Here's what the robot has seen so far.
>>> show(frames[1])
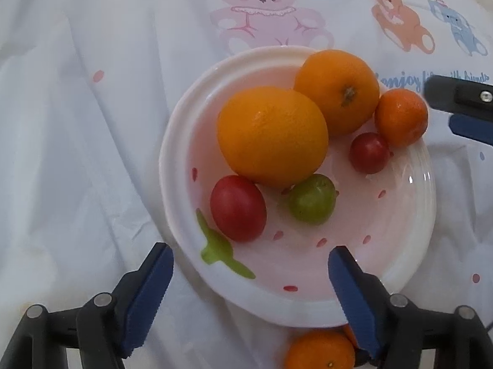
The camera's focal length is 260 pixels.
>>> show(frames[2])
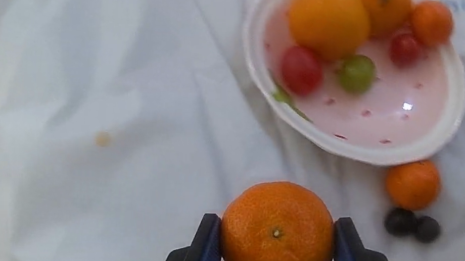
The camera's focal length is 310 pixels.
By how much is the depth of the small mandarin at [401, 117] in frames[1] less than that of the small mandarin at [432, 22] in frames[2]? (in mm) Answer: 80 mm
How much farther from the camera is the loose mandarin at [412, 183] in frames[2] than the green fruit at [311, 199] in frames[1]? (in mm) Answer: 54 mm
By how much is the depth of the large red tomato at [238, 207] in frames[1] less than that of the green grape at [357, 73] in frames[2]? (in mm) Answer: 91 mm
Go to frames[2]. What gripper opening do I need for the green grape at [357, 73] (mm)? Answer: about 29 mm
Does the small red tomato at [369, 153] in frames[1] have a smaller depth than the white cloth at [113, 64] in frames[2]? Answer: yep
